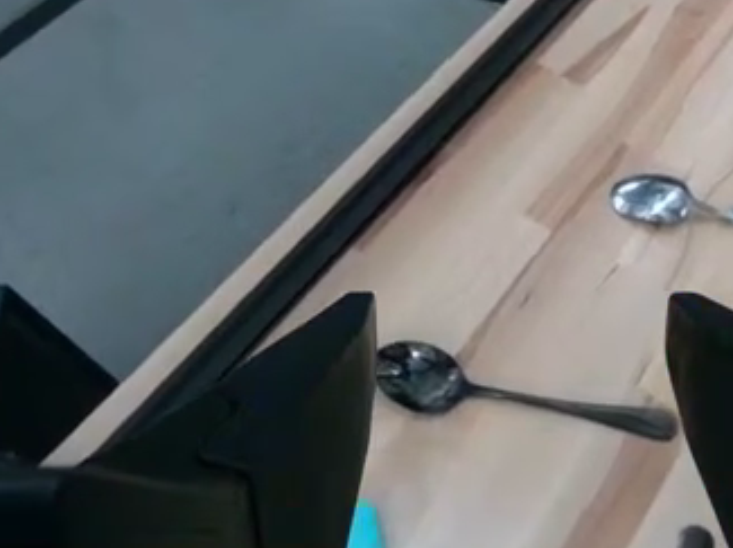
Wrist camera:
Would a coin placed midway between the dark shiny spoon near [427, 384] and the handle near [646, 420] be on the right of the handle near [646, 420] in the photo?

No.

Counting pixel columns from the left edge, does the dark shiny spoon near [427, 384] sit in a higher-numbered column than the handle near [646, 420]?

No.

